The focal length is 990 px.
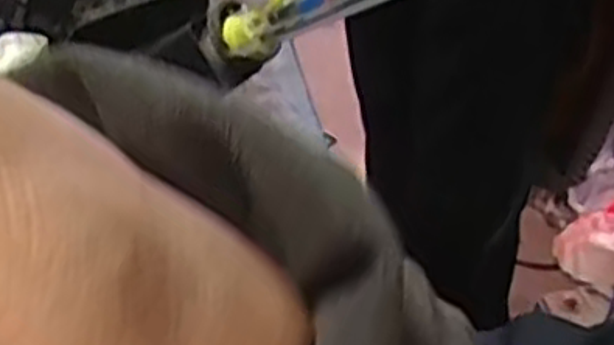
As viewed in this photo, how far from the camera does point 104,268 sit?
0.337 feet

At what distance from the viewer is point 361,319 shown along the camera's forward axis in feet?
0.432

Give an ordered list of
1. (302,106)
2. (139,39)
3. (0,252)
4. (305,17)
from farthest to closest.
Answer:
(139,39) → (302,106) → (305,17) → (0,252)

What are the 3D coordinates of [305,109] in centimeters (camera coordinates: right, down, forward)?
(-0.1, -4.5, 70.6)

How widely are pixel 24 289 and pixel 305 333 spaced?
5.5 centimetres

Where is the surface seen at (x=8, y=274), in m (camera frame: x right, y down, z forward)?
(-0.028, 0.009, 0.093)

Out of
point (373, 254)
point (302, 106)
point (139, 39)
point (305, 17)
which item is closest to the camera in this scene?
point (373, 254)

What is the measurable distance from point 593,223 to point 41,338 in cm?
153.1

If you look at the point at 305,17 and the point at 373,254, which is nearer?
the point at 373,254

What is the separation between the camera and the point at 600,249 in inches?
60.35

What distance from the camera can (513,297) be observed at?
1.766 m

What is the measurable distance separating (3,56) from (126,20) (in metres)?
0.095

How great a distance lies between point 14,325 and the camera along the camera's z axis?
0.094 meters

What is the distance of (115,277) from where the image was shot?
104 mm

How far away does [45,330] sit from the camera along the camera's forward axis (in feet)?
0.313

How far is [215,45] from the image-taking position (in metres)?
0.512

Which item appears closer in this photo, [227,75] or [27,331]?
[27,331]

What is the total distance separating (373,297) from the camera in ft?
0.433

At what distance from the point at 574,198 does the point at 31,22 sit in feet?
3.910

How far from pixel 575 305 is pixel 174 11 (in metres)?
0.889

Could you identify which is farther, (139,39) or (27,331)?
(139,39)

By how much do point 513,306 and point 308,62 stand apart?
59.2cm

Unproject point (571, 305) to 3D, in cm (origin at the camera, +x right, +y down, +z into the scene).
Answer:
(39.1, 19.7, 147.2)
